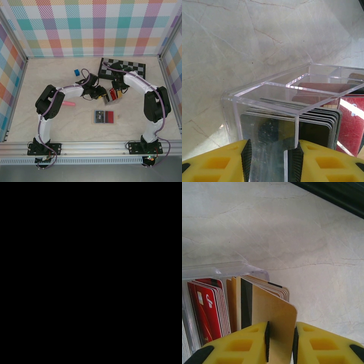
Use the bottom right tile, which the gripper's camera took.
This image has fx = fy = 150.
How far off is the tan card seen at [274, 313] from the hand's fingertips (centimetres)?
1.5
